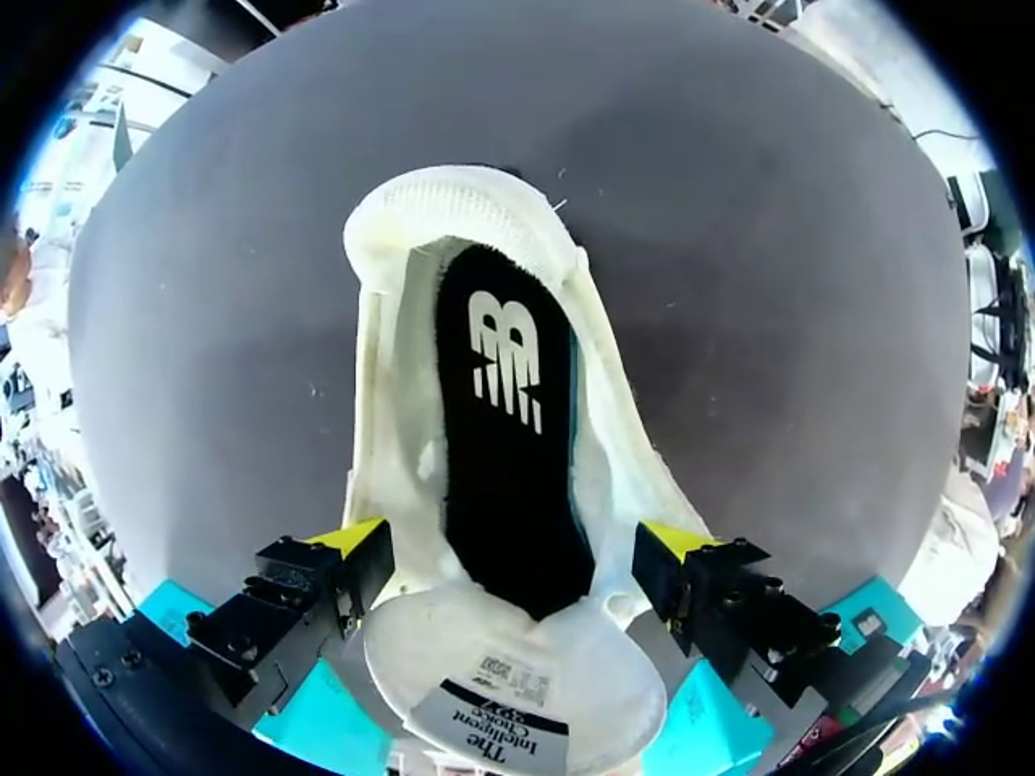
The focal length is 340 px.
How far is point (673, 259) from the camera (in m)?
0.162
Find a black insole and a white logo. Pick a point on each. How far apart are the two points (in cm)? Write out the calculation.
Black insole: at (511, 440), depth ≈ 14.9 cm
White logo: at (505, 338), depth ≈ 13.7 cm
Offset in the image plane ≈ 4.3 cm
Depth offset = 14.9 - 13.7 = 1.2 cm
Straight-line distance = sqrt(offset in the image plane^2 + depth offset^2) = sqrt(4.3^2 + 1.2^2) = 4.5 cm
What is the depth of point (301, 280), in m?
0.171
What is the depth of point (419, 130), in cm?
14.9
